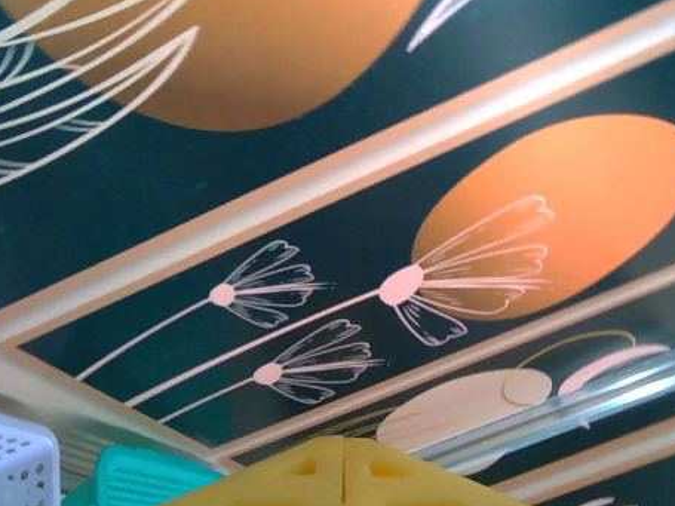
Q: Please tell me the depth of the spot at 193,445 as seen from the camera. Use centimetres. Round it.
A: Looks like 69 centimetres.
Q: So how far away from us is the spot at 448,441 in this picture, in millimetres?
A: The camera is 869 millimetres from the spot at 448,441.
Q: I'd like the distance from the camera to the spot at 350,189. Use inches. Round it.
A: Depth: 17 inches.
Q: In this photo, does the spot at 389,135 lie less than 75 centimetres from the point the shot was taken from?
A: Yes.
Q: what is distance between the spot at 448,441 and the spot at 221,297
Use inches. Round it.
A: Straight line: 21 inches.
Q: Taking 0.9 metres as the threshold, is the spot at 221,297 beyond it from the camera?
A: No.
